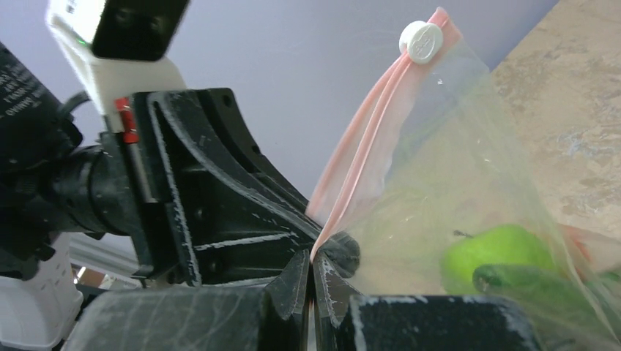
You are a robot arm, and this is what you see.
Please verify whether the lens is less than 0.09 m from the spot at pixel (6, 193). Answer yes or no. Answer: No.
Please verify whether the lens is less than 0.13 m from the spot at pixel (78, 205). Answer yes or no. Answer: No.
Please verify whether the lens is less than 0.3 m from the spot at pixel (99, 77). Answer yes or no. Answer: Yes.
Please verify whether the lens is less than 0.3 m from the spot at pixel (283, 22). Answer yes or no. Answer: No.
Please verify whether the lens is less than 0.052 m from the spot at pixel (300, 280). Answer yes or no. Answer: No.
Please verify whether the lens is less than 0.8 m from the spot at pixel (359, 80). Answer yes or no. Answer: Yes.
